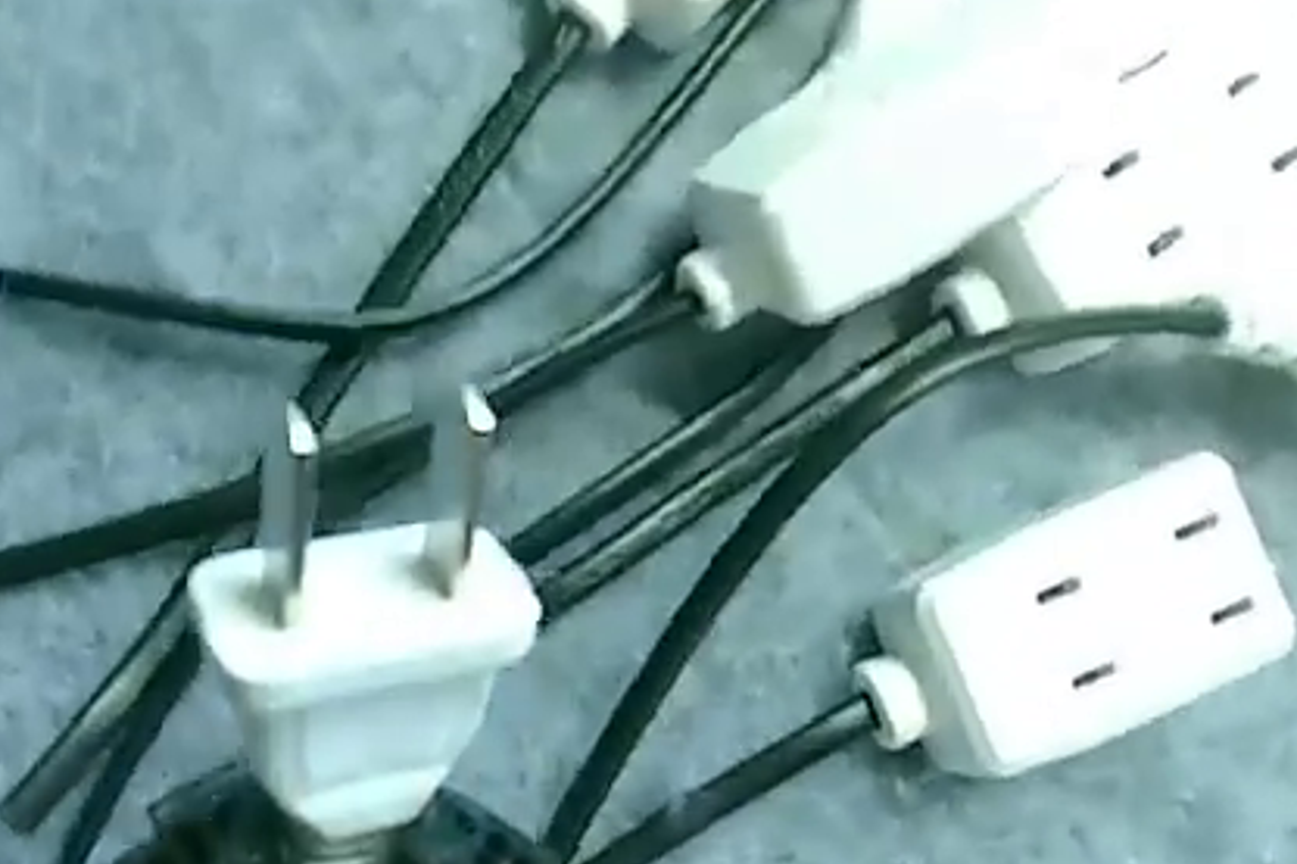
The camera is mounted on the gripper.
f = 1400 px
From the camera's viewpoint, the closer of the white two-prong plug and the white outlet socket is the white two-prong plug.
